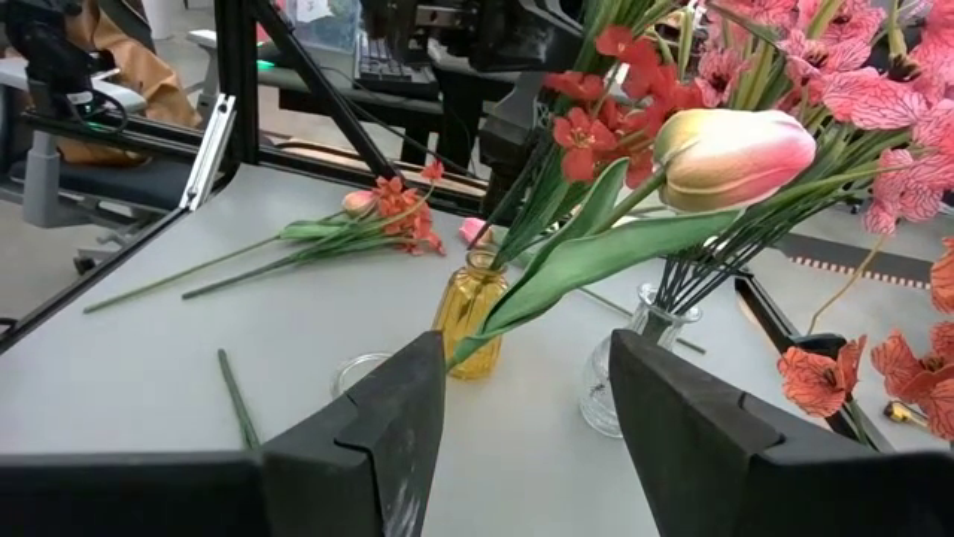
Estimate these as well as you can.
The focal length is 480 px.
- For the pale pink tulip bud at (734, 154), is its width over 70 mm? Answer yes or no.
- no
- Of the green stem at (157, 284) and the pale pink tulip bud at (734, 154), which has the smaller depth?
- the pale pink tulip bud
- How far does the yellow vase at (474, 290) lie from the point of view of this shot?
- 39.7 cm
